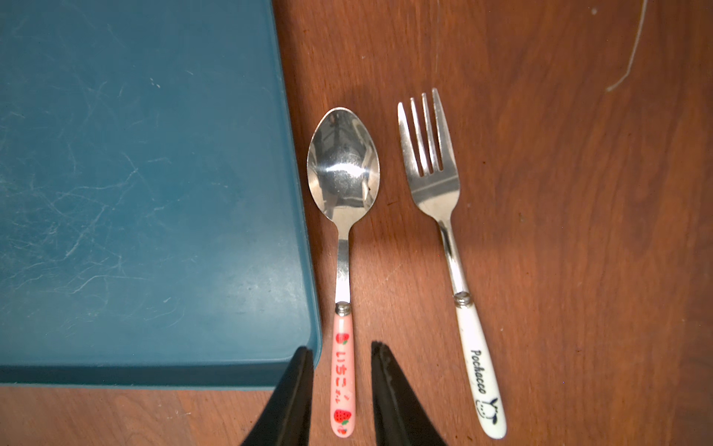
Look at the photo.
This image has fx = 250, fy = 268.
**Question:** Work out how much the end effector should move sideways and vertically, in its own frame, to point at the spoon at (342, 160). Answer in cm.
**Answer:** 0.2 centimetres left; 6.1 centimetres up.

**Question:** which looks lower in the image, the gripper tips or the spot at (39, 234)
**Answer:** The gripper tips.

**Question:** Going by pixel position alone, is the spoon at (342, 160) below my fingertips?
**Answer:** No.

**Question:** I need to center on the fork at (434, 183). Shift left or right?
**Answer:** Right.

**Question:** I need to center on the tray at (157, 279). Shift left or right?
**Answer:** Left.

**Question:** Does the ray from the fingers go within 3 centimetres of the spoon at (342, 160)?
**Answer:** No.

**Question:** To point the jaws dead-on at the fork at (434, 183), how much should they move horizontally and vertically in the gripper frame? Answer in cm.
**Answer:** 4.2 centimetres right; 4.9 centimetres up.

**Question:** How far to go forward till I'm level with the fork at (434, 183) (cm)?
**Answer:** 5.3 centimetres.

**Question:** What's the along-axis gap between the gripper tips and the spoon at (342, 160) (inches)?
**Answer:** 1.8 inches.

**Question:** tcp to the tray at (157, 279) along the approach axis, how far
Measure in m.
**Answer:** 0.057 metres.

